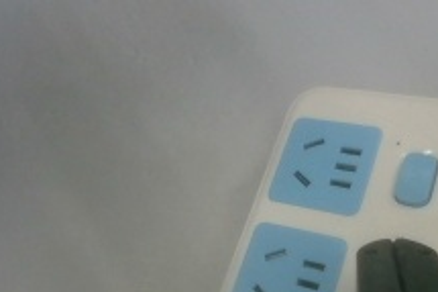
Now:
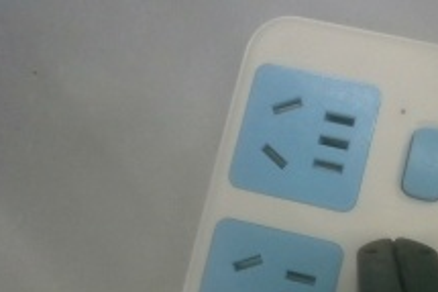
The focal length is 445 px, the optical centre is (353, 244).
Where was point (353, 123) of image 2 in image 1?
[360, 153]
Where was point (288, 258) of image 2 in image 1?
[306, 251]
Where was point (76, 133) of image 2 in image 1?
[153, 171]
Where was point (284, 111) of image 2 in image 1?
[311, 148]
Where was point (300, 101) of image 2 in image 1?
[323, 140]
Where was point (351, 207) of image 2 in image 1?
[355, 212]
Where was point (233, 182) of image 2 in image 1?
[271, 197]
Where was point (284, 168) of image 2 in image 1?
[308, 186]
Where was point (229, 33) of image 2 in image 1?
[274, 102]
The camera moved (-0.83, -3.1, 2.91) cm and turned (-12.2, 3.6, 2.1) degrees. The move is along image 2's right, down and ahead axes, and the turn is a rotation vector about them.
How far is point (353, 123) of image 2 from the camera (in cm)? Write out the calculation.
In image 1: (360, 153)
Lens distortion: small
Without the rotation = (360, 153) rotated by (12.2, -3.6, -2.1) degrees = (326, 48)
Shift in y = 48 − 123 = -75 px
Pixels from centre = 48 − 244 = -196 px
Depth = (focal length × move down − pixels from centre × move ahead) / shift = (445 × (-3.1) − (-196) × 2.91) / (-75) = (-1379.5 − (-570.36)) / (-75) = -809.14 / (-75) = 10.8 cm
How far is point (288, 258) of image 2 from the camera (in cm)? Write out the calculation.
In image 1: (306, 251)
Lens distortion: small
Without the rotation = (306, 251) rotated by (12.2, -3.6, -2.1) degrees = (275, 157)
Shift in y = 157 − 258 = -101 px
Pixels from centre = 157 − 244 = -87 px
Depth = (focal length × move down − pixels from centre × move ahead) / shift = (445 × (-3.1) − (-87) × 2.91) / (-101) = (-1379.5 − (-253.17)) / (-101) = -1126.33 / (-101) = 11.2 cm
